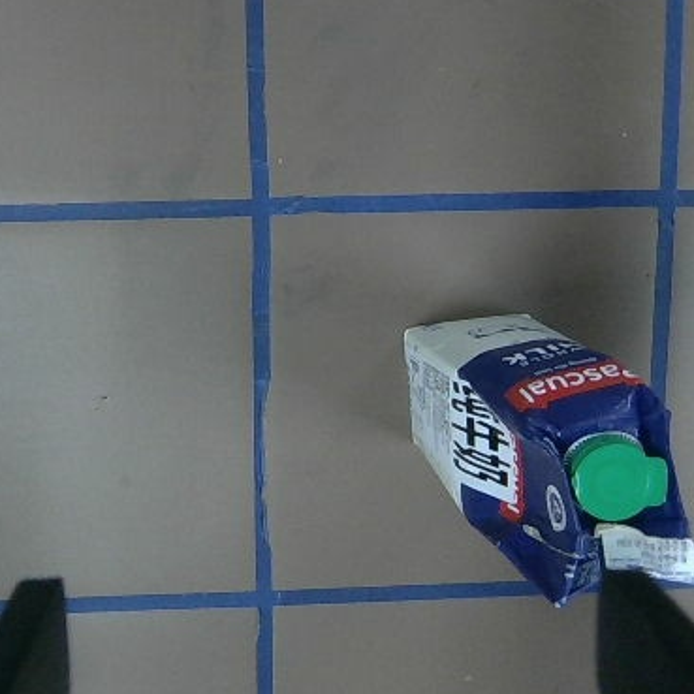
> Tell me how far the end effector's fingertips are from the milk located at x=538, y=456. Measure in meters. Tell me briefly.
The gap between the jaw tips and the milk located at x=538, y=456 is about 0.212 meters.
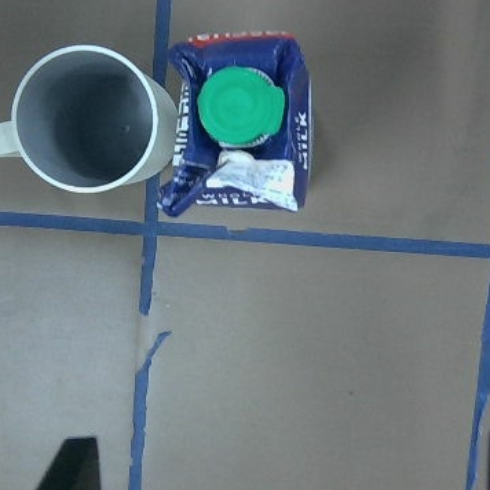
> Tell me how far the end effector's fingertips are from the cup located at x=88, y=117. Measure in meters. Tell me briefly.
The gap between the jaw tips and the cup located at x=88, y=117 is about 0.339 meters.
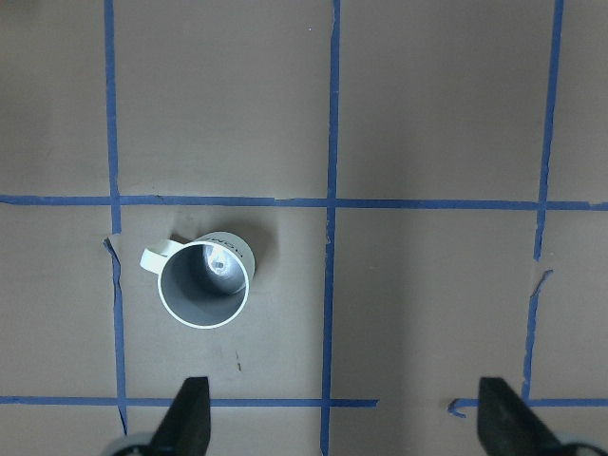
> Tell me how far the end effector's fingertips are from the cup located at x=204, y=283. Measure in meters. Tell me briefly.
The gap between the jaw tips and the cup located at x=204, y=283 is about 0.367 meters.
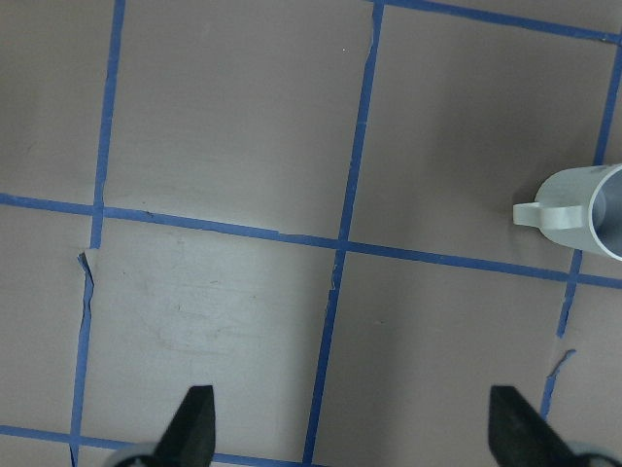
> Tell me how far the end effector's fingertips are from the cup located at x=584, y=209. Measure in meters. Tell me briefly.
The gap between the jaw tips and the cup located at x=584, y=209 is about 0.296 meters.
